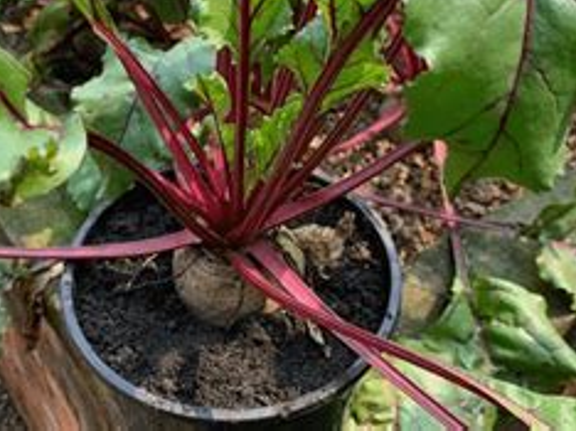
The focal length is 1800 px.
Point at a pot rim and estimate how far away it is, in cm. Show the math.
Position in the image: (237, 412)
Endpoints: (87, 360), (397, 321)
Size in pixels = sqrt((397 - 87)^2 + (360 - 321)^2) = 312 px
Actual size: about 17.3 cm
Depth = focal length * actual size / size in pixels = 1800 * 17.3 / 312 = 99.8 cm
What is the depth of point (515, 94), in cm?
77.0
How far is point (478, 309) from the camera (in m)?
1.098
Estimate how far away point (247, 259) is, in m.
1.038
